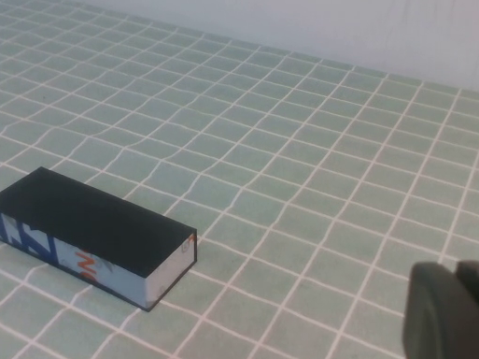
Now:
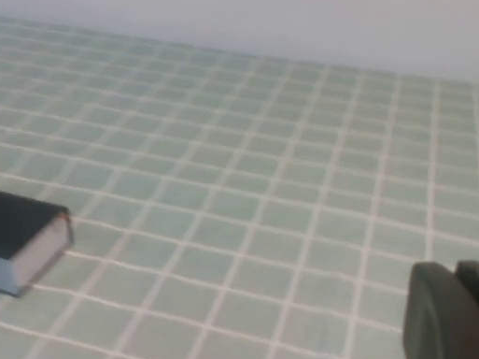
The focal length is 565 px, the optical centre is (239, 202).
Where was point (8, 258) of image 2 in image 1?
[144, 276]
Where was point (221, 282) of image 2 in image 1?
[336, 325]
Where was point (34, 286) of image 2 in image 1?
[160, 302]
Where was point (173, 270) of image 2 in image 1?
[289, 305]
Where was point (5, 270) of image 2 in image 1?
[139, 286]
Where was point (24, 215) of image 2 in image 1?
[159, 235]
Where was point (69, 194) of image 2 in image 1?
[194, 210]
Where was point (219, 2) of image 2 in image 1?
[355, 21]
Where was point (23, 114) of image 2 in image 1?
[156, 120]
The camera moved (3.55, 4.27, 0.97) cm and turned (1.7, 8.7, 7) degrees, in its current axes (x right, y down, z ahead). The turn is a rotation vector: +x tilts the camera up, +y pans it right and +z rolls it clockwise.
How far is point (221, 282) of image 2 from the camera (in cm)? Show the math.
Match in image 1: (336, 325)
Lens distortion: small
Corrected for the turn = (336, 325) rotated by (-1.7, -8.7, -7) degrees = (265, 333)
Disparity in y = 333 - 282 = 51 px
Pixels from centre = 333 - 202 = 131 px
Depth = (focal length · move down - pixels from centre · move ahead) / disparity = (565 · 4.27 - 131 · 0.97) / 51 = (2412.55 - 127.07) / 51 = 2285.48 / 51 = 44.8 cm
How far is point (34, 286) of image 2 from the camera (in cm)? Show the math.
Match in image 1: (160, 302)
Lens distortion: small
Corrected for the turn = (160, 302) rotated by (-1.7, -8.7, -7) degrees = (84, 337)
Disparity in y = 337 - 286 = 51 px
Pixels from centre = 337 - 202 = 135 px
Depth = (focal length · move down - pixels from centre · move ahead) / disparity = (565 · 4.27 - 135 · 0.97) / 51 = (2412.55 - 130.95) / 51 = 2281.6 / 51 = 44.7 cm
